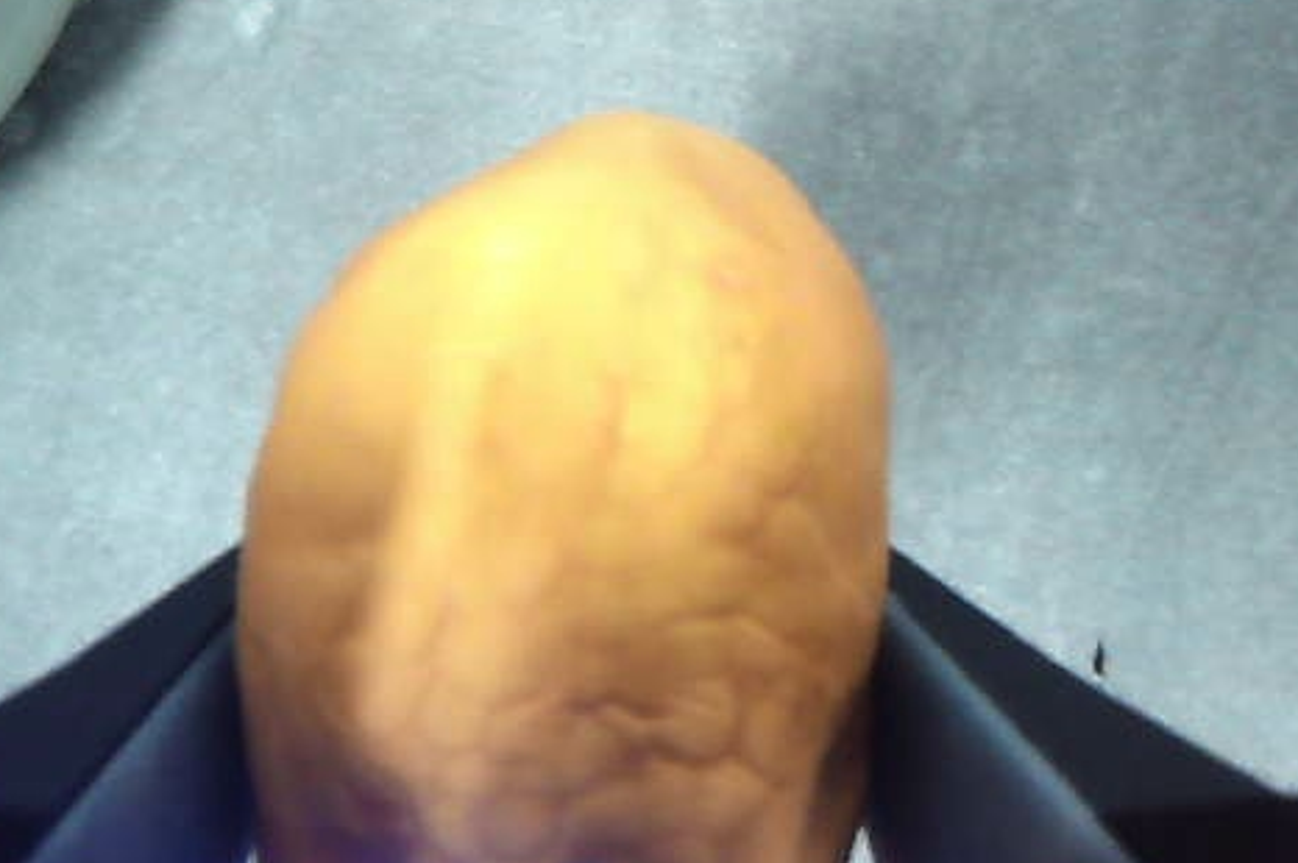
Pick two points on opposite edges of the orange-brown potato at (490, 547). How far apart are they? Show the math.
Actual size ≈ 5.1 cm
Endpoints: (246, 547), (887, 547)
Size in the image = 887 − 246 = 641 px
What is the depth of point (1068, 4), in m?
0.239
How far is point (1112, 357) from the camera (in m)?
0.234
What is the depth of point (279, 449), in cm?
9.4
